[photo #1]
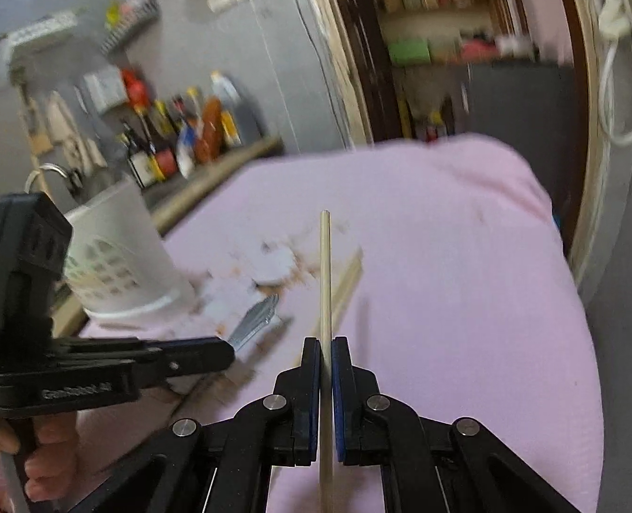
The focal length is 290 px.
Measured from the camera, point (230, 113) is 710 millimetres away.
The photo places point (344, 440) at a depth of 62 millimetres.
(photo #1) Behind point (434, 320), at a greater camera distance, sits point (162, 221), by 313 millimetres.
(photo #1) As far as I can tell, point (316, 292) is 221 millimetres from the camera.
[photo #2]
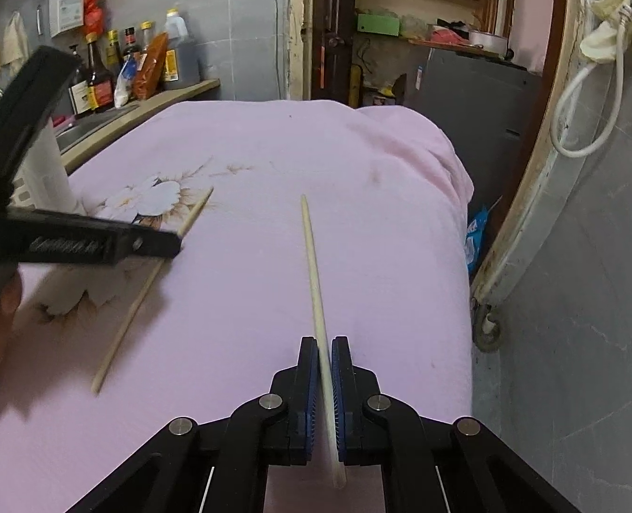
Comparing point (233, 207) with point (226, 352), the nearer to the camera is point (226, 352).
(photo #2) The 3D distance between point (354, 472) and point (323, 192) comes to 196 millimetres.
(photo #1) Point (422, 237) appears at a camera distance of 235 millimetres.
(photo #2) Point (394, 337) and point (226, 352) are 84 millimetres apart.
